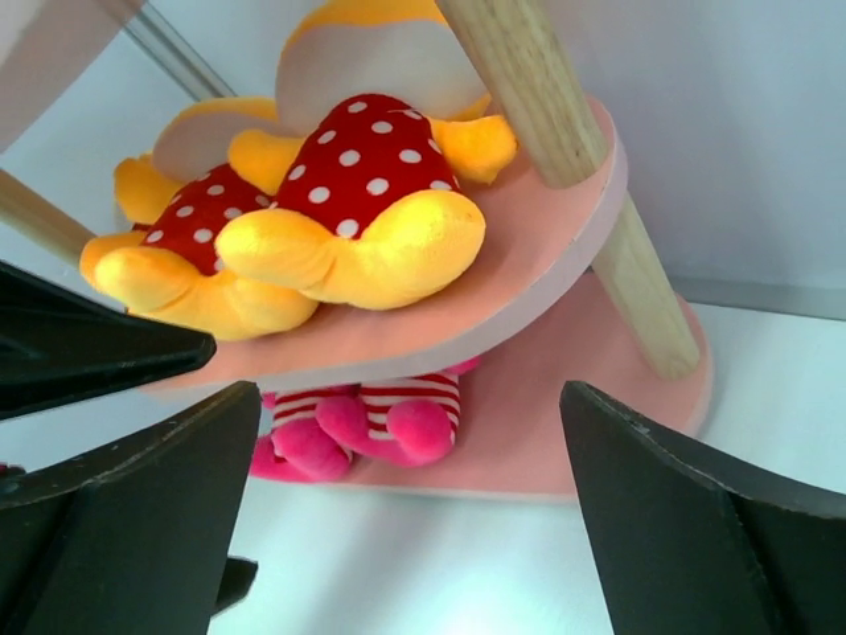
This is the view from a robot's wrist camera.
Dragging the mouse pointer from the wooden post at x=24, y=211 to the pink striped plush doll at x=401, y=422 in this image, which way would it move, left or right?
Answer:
Right.
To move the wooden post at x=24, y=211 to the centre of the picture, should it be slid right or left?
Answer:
Right.
